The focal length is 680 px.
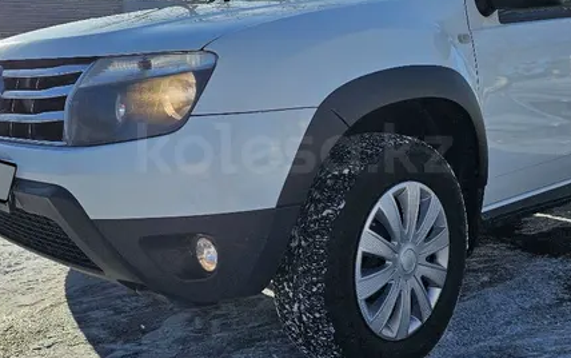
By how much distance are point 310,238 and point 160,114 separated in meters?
0.59

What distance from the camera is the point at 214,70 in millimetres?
1984

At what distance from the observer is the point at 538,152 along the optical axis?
9.61ft

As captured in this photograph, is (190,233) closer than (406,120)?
Yes

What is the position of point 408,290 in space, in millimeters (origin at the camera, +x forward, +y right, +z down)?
(2329, 422, 379)

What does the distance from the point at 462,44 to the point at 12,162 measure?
5.40ft

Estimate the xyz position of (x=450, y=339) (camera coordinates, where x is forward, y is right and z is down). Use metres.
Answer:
(2.59, 0.63, 0.61)

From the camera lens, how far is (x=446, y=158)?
2725 millimetres

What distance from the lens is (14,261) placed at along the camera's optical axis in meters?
3.77

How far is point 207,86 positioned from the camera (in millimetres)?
1972

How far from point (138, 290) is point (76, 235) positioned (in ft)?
0.95

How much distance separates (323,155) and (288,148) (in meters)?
0.13

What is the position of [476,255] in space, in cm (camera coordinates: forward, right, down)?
(365, 103, 41)

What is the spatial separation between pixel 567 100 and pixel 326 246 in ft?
5.06

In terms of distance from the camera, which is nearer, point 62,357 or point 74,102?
point 74,102

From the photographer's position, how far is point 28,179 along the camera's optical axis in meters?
2.10

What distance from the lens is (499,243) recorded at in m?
3.85

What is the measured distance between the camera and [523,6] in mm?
2599

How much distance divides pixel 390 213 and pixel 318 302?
392 mm

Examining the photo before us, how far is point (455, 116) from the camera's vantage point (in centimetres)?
260

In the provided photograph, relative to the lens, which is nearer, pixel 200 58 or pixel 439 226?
pixel 200 58
